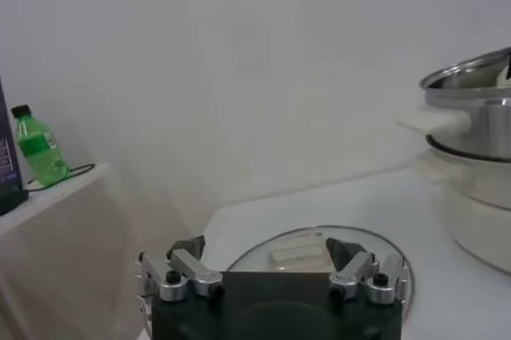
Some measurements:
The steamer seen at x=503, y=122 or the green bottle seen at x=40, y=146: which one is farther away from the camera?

green bottle

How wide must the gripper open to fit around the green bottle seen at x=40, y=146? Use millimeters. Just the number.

65

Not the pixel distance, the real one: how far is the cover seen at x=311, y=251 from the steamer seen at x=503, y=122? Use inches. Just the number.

10

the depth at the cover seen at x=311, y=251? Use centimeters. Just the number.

43

